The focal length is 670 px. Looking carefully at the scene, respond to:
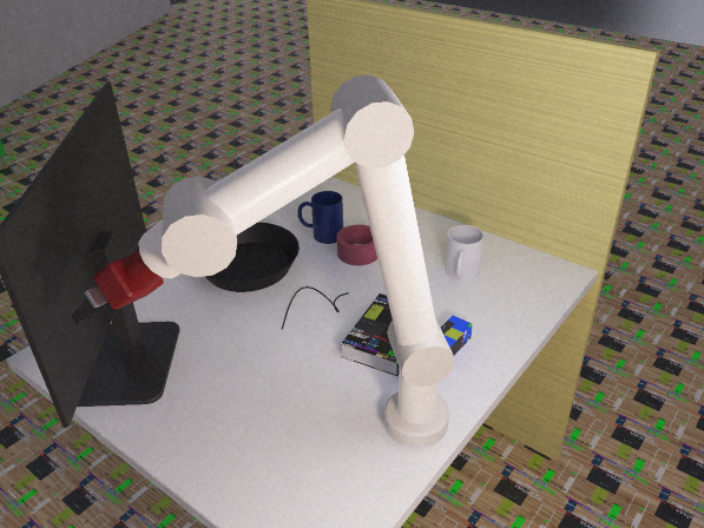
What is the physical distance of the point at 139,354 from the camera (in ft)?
4.093

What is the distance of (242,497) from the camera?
3.350ft

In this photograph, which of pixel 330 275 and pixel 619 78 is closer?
pixel 619 78

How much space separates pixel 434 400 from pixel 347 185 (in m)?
0.876

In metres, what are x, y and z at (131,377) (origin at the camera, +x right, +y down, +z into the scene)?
(-0.406, 0.210, 1.224)

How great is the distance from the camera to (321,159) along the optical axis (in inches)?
29.95

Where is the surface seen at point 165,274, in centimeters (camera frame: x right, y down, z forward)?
(-21.8, 1.2, 77.8)

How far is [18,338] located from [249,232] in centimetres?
121.1

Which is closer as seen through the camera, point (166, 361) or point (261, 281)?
point (166, 361)

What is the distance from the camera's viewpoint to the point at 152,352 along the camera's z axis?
4.189 ft

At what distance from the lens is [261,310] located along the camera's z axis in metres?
1.391

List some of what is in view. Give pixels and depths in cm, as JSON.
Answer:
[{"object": "mug", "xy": [464, 256], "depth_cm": 142.2}, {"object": "monitor", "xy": [65, 262], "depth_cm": 99.2}]

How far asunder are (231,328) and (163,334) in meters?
0.134

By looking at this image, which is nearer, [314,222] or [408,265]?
[408,265]

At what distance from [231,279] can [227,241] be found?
2.467ft

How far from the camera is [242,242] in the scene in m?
1.592

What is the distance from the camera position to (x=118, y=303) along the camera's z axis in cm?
79.8

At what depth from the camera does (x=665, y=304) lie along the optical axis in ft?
7.830
